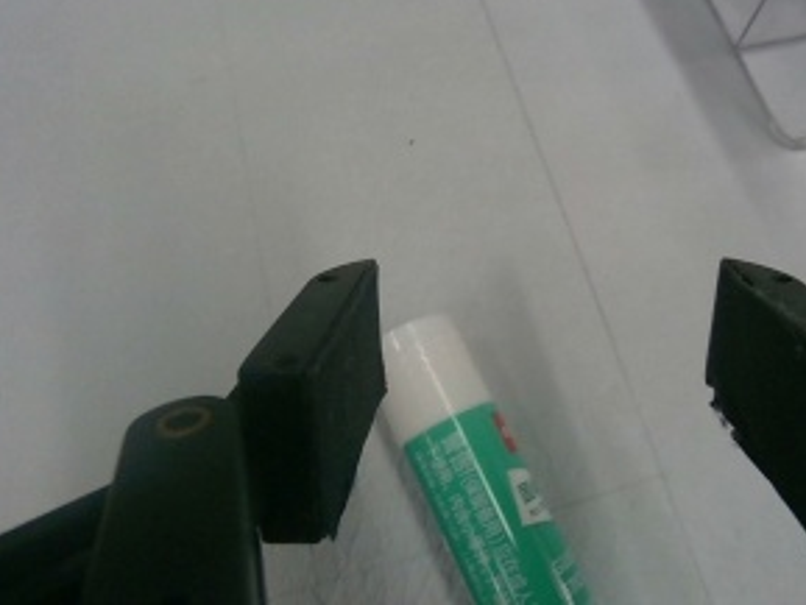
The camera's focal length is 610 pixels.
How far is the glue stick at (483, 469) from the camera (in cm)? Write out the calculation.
Actual size ≈ 2.3 cm
Edge pixels: (427, 498), (517, 453)
Size in the image = √((517 - 427)² + (498 - 453)²) = 101 px
Depth = focal length × actual size / size in the image = 610 × 2.3 / 101 = 13.9 cm
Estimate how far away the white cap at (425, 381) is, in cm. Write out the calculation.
Actual size ≈ 2.5 cm
Edge pixels: (398, 327), (444, 419)
Size in the image = √((444 - 398)² + (419 - 327)²) = 103 px
Depth = focal length × actual size / size in the image = 610 × 2.5 / 103 = 14.8 cm
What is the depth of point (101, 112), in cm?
19.7
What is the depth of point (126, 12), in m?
0.21
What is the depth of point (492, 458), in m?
0.14
